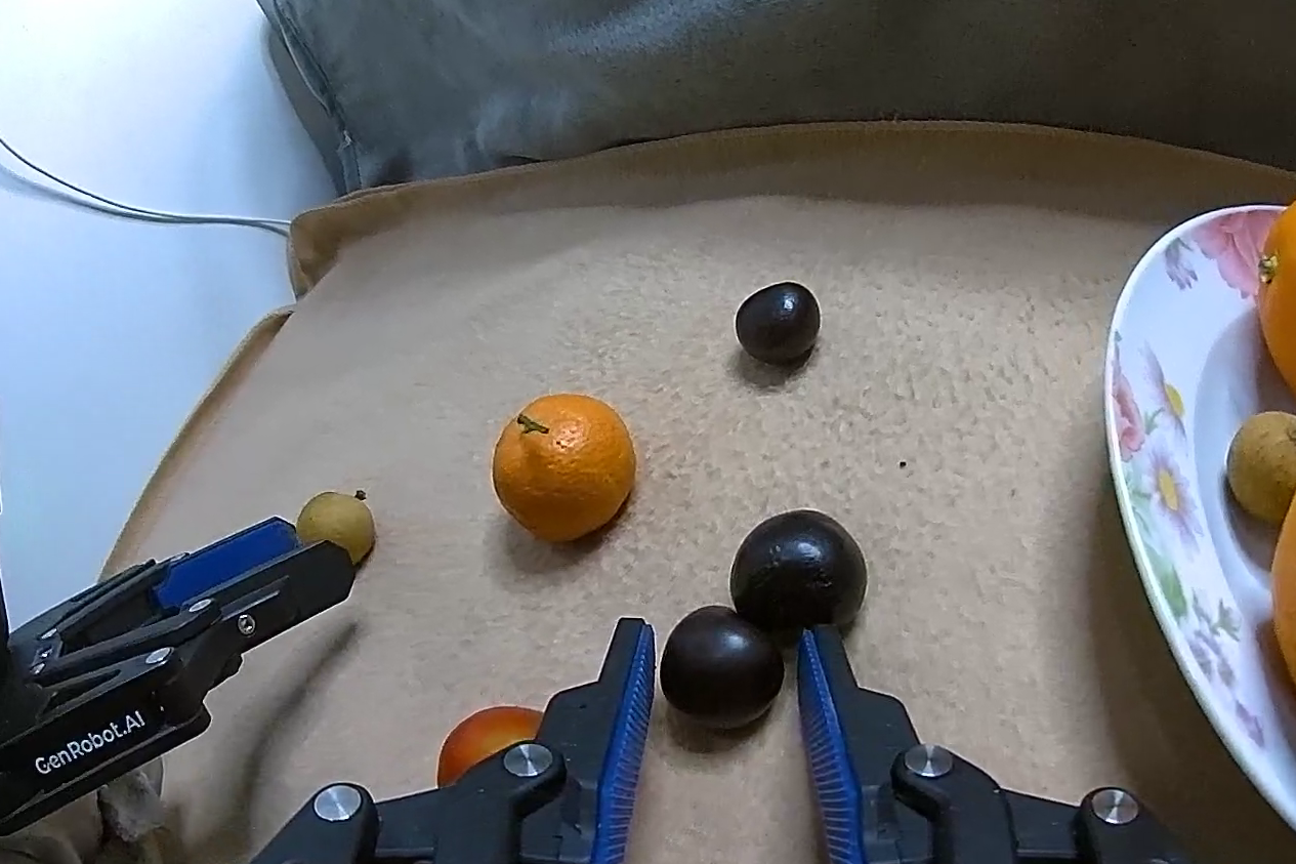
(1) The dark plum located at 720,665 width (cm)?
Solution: approx. 2.3 centimeters
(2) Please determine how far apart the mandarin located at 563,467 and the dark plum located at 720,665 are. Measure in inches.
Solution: approx. 2.3 inches
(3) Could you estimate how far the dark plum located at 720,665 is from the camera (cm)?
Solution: approx. 11.4 centimeters
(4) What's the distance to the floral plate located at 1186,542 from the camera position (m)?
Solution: approx. 0.091 meters
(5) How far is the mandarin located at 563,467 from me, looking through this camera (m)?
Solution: approx. 0.143 meters
